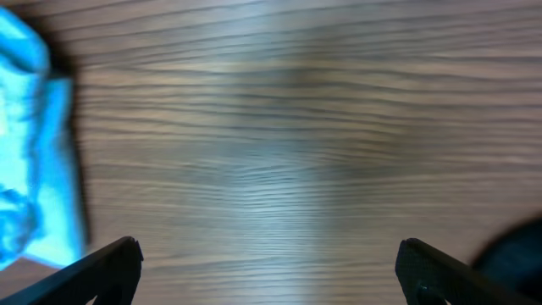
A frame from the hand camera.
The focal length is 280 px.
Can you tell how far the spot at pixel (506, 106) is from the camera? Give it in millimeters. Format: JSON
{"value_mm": 165}

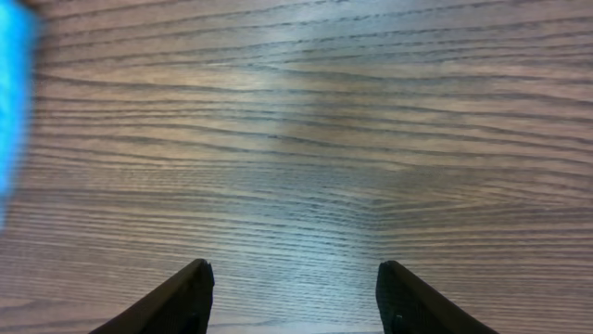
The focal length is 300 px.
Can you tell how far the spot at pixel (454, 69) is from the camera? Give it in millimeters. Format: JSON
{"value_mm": 145}

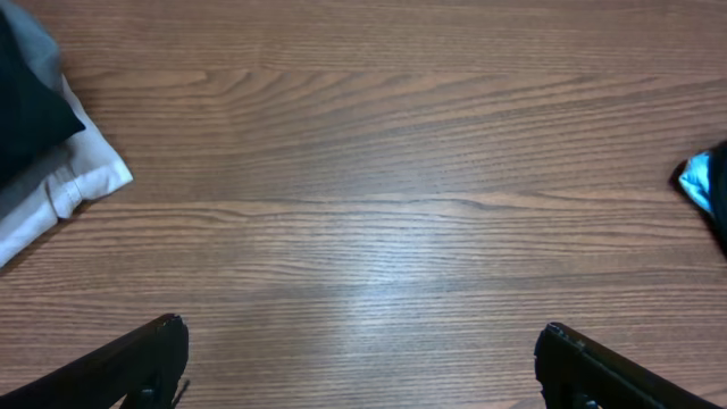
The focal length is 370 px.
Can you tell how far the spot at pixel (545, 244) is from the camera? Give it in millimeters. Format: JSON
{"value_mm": 310}

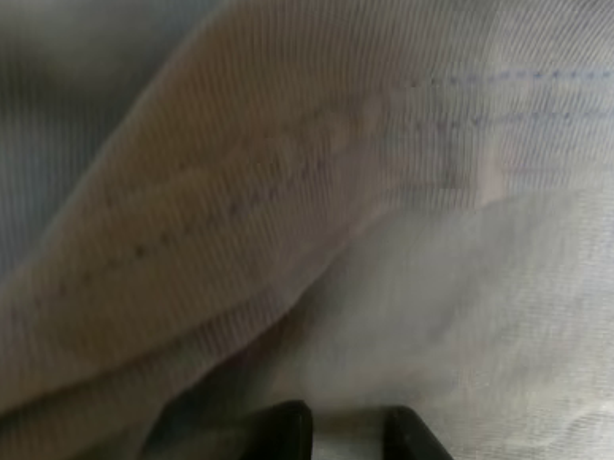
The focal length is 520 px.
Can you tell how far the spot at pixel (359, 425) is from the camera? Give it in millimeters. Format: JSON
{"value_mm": 98}

